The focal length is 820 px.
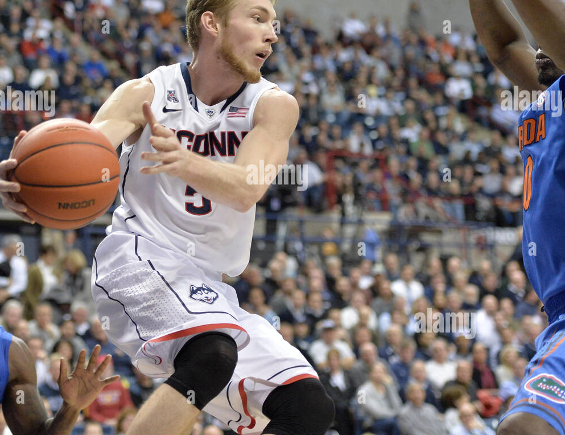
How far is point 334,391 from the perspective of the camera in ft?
24.5

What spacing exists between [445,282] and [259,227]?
2827mm

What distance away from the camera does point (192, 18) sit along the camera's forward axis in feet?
10.8

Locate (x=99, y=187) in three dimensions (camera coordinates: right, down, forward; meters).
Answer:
(-0.65, -0.11, 2.91)

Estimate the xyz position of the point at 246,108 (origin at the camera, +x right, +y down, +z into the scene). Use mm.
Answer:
(-140, -427, 3222)

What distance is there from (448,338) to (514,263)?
82.0 inches

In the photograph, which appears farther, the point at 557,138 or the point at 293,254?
the point at 293,254

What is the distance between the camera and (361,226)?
12028 mm

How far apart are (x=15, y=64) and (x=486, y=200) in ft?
24.3

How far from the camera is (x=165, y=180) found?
317cm

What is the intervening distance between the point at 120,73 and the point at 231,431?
25.1ft

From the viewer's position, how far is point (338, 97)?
14415 mm

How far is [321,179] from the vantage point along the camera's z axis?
40.0ft

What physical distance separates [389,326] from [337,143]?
4531mm

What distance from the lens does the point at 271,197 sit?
454 inches

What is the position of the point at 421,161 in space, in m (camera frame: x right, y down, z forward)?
(2.32, -0.93, 13.75)

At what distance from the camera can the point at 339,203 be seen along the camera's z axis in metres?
12.0

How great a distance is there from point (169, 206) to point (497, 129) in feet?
46.6

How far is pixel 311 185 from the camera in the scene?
1203 centimetres

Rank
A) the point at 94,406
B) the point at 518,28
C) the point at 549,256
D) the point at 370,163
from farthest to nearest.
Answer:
the point at 370,163 → the point at 94,406 → the point at 518,28 → the point at 549,256

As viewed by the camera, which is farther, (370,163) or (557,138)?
(370,163)

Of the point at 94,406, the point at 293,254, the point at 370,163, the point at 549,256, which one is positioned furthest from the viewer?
the point at 370,163

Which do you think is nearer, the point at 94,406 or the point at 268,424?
the point at 268,424
